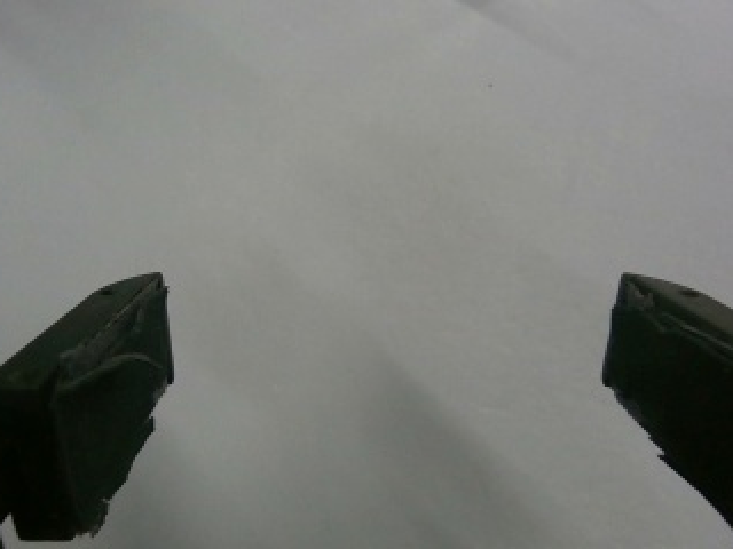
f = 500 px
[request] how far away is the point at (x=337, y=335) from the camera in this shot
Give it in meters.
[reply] Approximately 0.161 meters.
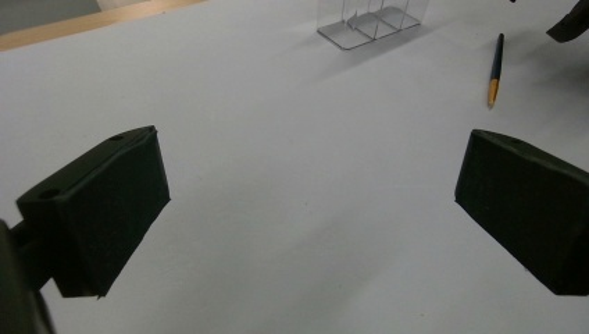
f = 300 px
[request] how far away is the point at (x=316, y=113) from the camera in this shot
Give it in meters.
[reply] Approximately 0.270 meters.
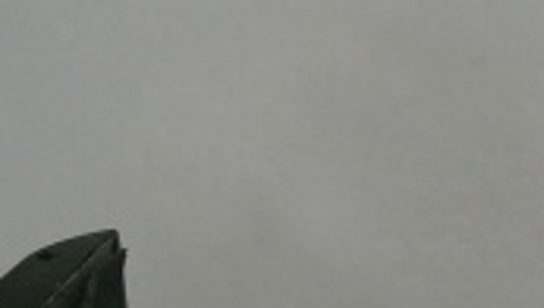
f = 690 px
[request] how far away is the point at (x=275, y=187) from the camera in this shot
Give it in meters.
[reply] Approximately 0.179 meters.
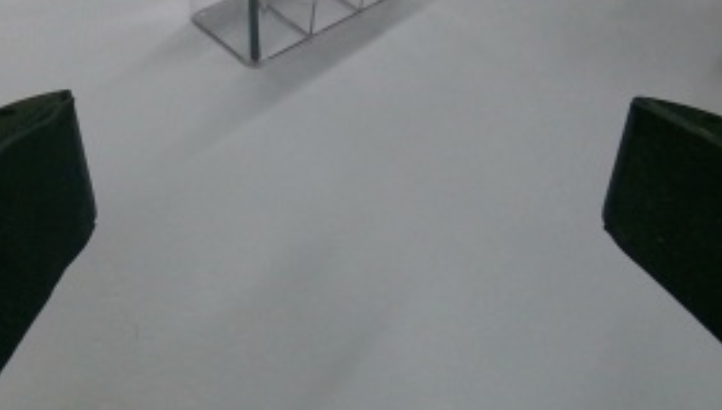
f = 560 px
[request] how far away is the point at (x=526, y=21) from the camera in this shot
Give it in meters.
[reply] Approximately 0.353 meters.
